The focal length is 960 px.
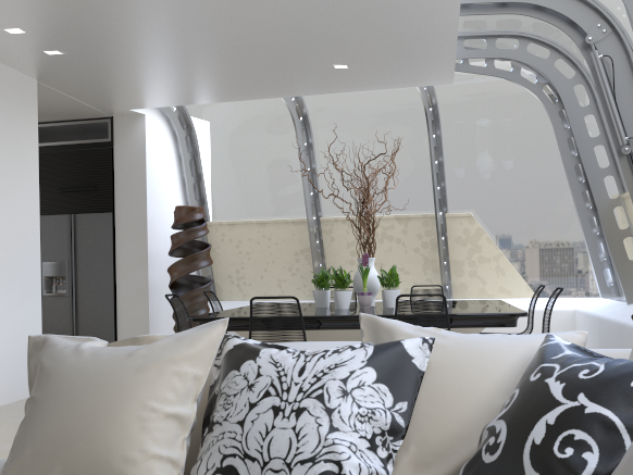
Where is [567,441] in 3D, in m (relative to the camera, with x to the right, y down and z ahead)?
(0.50, 0.41, 1.88)

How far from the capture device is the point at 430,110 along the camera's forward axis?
1072cm

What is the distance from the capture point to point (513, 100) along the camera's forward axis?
10.5m

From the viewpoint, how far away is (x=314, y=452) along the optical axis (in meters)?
2.12

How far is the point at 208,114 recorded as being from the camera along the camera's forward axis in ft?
38.4

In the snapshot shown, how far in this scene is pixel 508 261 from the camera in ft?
35.8

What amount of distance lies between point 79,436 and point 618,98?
588cm

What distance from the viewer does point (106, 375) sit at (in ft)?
7.64

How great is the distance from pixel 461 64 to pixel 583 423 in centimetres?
798

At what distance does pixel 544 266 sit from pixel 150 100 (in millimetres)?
4707

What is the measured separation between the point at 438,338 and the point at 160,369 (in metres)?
0.69

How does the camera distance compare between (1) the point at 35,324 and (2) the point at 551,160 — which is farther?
(2) the point at 551,160

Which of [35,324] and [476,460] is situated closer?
[476,460]

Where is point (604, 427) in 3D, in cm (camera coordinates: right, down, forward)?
(57, 38, 186)

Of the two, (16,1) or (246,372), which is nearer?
(246,372)

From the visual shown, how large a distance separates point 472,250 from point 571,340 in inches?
340

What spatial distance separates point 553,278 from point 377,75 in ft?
11.2

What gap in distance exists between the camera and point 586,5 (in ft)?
23.7

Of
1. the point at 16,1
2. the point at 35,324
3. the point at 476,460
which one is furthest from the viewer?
the point at 35,324

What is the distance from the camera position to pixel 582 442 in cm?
186

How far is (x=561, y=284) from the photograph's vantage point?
35.6ft

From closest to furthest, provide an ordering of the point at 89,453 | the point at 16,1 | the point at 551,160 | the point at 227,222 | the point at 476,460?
the point at 476,460 → the point at 89,453 → the point at 16,1 → the point at 551,160 → the point at 227,222

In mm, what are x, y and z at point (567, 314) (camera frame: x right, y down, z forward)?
(2714, 835, 10287)
